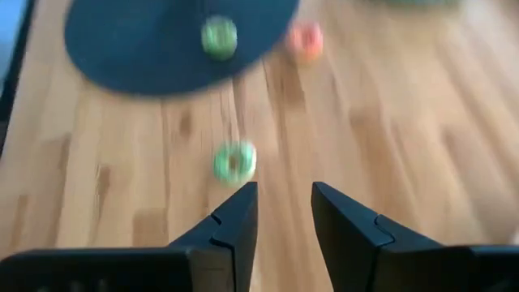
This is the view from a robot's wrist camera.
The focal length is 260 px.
Input: To help a person at the camera spot the green-frosted donut near x=219, y=29, should I tell them it's left or right of the orange donut near x=305, y=33?
A) right
B) left
Output: B) left
Input: Reading the objects left to right like words in a sentence, does the green-frosted donut near x=219, y=29 come after or before the orange donut near x=305, y=33?
A) after
B) before
Output: B) before
